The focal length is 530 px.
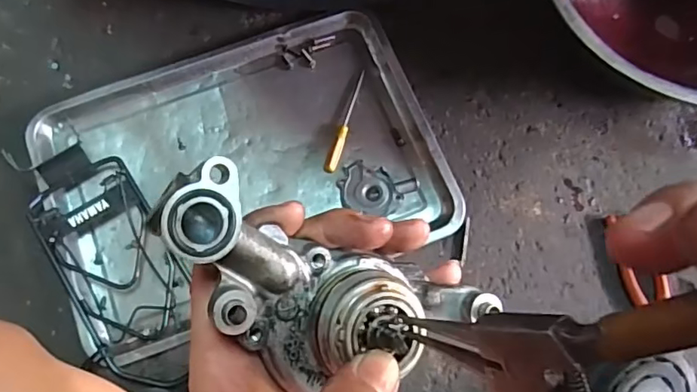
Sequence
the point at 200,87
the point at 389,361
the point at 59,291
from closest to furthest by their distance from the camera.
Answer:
the point at 389,361, the point at 59,291, the point at 200,87

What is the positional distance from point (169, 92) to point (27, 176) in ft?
0.678

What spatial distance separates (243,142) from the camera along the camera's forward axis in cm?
70.2

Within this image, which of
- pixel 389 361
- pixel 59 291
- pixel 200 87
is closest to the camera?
pixel 389 361

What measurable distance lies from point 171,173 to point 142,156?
4.5 centimetres

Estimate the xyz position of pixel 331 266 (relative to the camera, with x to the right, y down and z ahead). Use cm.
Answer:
(-0.7, 2.7, 21.0)

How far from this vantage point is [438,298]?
0.739 feet

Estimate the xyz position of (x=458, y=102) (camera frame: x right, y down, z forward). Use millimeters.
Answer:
(148, -127, 730)

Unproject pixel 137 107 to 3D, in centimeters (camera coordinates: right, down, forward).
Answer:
(-28.4, -11.9, 69.5)

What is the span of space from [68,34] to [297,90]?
0.336 meters

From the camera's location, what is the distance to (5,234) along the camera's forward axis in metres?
0.659

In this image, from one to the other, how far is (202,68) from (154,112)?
8.8cm

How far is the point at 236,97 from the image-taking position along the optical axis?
2.335 feet

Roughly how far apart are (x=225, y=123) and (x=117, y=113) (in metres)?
0.145

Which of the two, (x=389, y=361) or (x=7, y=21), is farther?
(x=7, y=21)

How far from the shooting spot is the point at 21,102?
2.254 ft

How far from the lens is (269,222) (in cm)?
20.7

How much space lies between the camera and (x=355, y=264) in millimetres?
211

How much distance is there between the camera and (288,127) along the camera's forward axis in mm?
714

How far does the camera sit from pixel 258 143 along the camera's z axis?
70.5 centimetres

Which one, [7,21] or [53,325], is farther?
[7,21]

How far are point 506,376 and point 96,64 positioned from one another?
0.669 metres

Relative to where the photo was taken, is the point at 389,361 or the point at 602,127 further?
the point at 602,127
